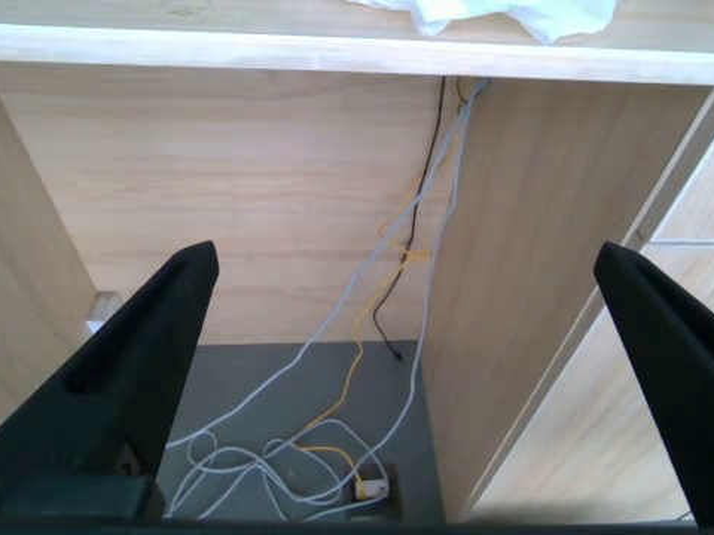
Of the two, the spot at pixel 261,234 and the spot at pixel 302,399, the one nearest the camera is the spot at pixel 261,234.
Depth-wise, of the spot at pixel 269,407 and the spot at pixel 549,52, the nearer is the spot at pixel 549,52.
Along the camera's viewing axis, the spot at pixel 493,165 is 68 centimetres out.
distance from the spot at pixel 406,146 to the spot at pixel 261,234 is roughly 33 centimetres
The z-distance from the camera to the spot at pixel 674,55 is 29 centimetres.
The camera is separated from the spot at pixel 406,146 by 82 centimetres.
